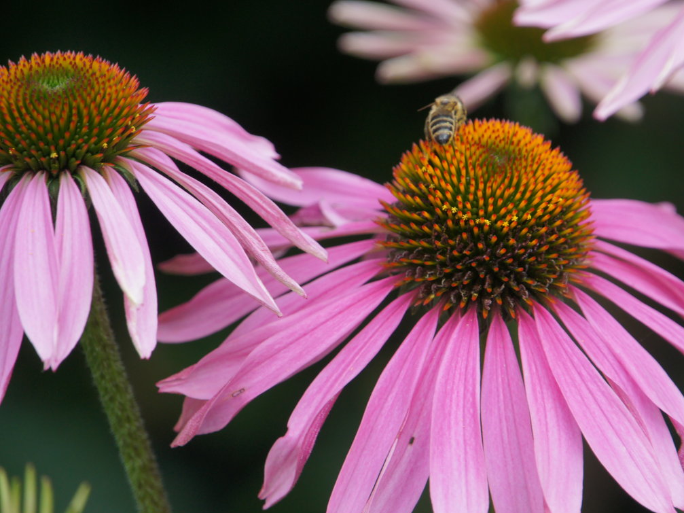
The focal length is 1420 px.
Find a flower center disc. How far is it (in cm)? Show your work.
Position in the image: (488, 219)
Edges: (382, 223), (588, 215)
Size in pixels = √((588 - 382)² + (223 - 215)²) = 206 px
Actual size ≈ 3.9 cm
Depth = focal length × actual size / size in pixels = 1420 × 3.9 / 206 = 26.9 cm
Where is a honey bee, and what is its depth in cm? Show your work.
Position in the image: (444, 118)
Edges: (433, 140), (456, 95)
Size in pixels = √((456 - 433)² + (140 - 95)²) = 51 px
Actual size ≈ 1.0 cm
Depth = focal length × actual size / size in pixels = 1420 × 1.0 / 51 = 27.8 cm
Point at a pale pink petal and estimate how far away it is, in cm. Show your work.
Position in the image: (286, 355)
Edges: (172, 443), (390, 278)
Size in pixels = √((390 - 172)² + (443 - 278)²) = 273 px
Actual size ≈ 4.7 cm
Depth = focal length × actual size / size in pixels = 1420 × 4.7 / 273 = 24.4 cm
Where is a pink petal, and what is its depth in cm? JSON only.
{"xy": [378, 429], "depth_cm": 23.5}
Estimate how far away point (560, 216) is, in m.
0.274
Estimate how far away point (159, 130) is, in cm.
25.8
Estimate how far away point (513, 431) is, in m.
0.234
